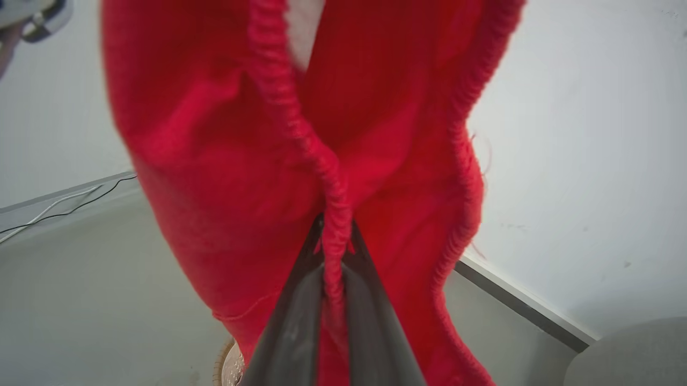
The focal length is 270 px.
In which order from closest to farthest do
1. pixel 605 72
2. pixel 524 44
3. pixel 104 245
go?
pixel 605 72
pixel 524 44
pixel 104 245

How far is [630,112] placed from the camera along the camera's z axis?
36.4cm

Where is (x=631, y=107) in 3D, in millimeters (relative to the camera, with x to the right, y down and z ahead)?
(418, -153, 361)

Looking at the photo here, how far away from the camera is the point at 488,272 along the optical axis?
2.055ft

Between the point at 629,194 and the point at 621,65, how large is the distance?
19.7cm

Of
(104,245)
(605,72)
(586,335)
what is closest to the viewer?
(605,72)

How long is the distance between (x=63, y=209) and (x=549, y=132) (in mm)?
1081

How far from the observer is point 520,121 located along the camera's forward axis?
47.5cm

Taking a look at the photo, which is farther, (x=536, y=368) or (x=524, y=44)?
(x=536, y=368)

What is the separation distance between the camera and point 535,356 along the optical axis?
1.788 ft

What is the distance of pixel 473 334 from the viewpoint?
0.58 meters

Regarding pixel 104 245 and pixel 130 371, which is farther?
pixel 104 245

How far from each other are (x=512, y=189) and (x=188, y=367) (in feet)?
2.37

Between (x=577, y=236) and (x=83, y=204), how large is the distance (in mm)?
1131

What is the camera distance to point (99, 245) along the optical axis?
64.8 centimetres

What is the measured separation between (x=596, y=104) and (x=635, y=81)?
52 mm

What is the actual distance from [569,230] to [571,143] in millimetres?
162

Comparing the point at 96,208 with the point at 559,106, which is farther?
the point at 96,208

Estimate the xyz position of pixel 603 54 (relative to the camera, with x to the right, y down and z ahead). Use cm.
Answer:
(37.9, -23.2, 36.3)

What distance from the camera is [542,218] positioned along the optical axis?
0.50m

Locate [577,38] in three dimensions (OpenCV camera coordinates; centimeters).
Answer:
(35.1, -26.3, 37.7)

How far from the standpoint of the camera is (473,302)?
25.23 inches

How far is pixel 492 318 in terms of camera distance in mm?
611
